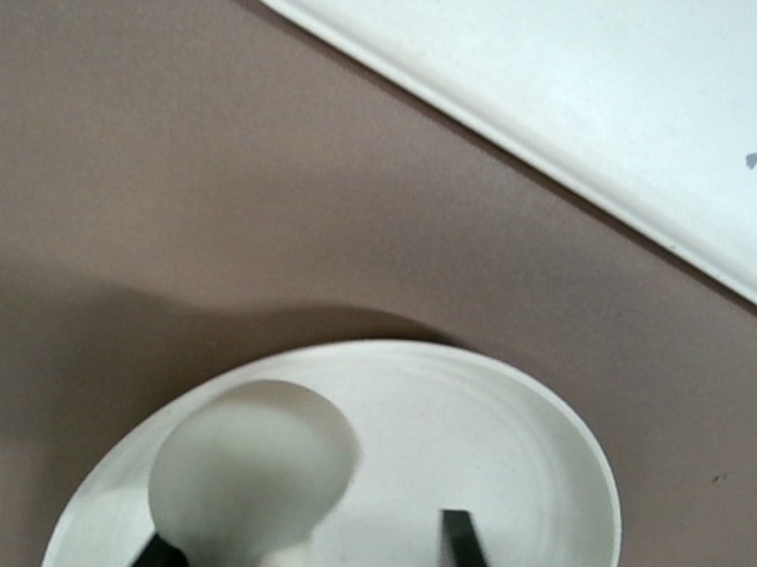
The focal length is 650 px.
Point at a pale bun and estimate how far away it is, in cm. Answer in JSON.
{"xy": [250, 521], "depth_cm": 13.1}
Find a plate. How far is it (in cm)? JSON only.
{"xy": [487, 447], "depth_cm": 22.3}
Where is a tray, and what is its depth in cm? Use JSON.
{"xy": [571, 79], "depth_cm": 18.2}
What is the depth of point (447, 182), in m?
0.19
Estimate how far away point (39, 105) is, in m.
0.16
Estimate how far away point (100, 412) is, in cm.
19.7
